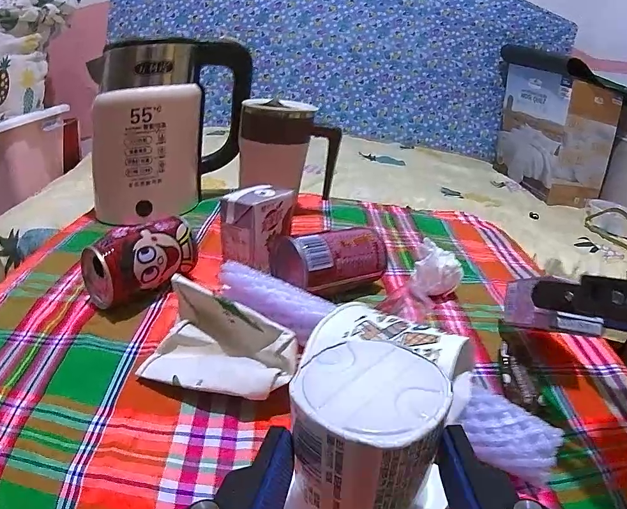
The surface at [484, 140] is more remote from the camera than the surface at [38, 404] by 1.391m.
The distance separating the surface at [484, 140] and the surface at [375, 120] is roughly 0.495m.
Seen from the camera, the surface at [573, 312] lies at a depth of 0.198m.
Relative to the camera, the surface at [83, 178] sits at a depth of 0.878m.
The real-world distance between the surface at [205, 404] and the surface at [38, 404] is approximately 0.108m.
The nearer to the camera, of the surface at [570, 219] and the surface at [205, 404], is the surface at [205, 404].
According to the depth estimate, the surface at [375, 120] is 1.515m from the camera.
